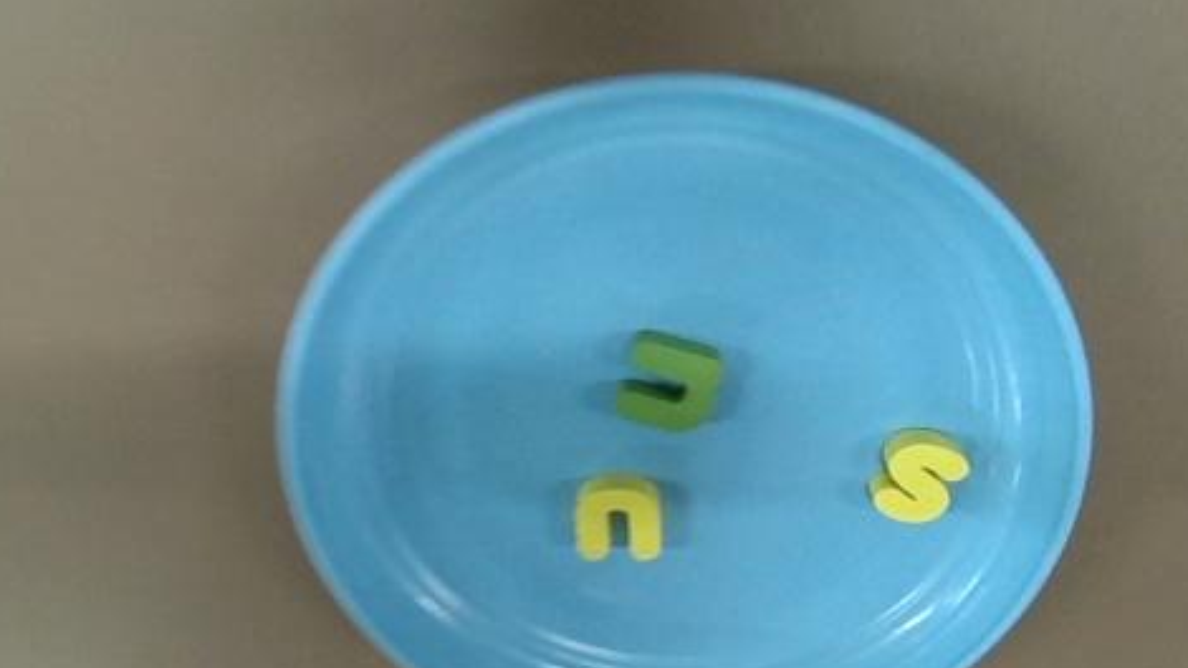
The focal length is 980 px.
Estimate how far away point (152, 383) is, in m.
0.270
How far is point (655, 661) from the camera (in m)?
0.290
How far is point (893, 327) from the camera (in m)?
0.237
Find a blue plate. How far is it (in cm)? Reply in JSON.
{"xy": [757, 221], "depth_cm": 22.8}
